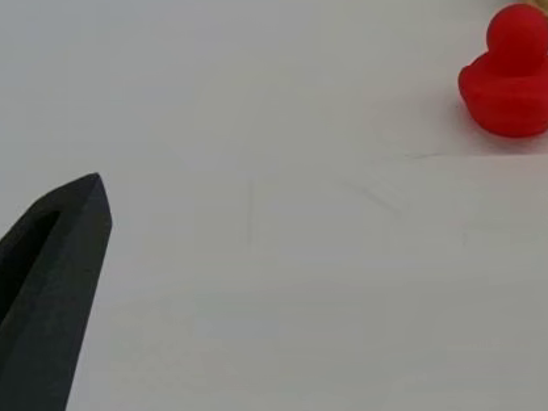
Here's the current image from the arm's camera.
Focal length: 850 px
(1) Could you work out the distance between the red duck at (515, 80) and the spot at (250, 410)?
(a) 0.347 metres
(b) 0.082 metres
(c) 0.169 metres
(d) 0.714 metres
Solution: (c)
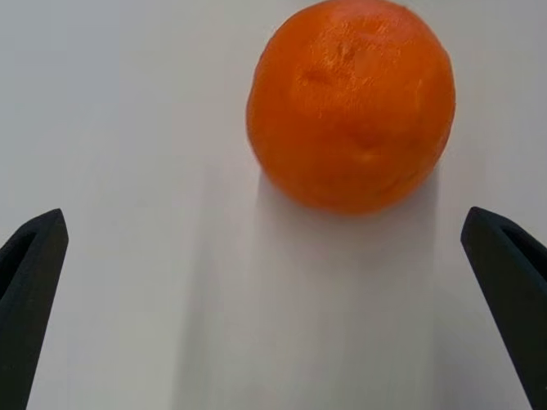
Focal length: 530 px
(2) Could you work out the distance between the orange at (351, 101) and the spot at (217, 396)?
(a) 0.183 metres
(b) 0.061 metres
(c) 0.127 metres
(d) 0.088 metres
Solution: (c)
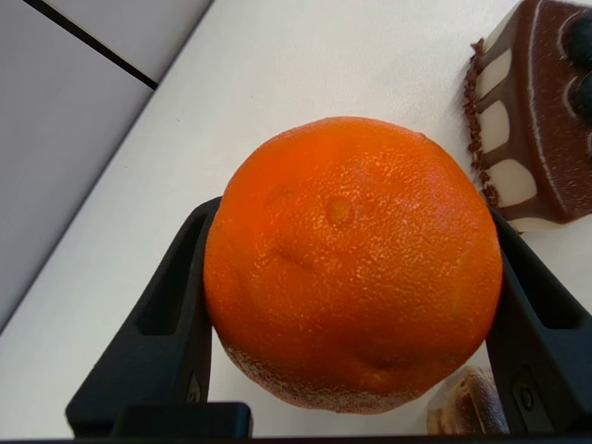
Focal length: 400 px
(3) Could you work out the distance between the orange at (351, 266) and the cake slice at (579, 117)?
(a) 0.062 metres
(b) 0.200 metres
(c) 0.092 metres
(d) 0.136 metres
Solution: (c)
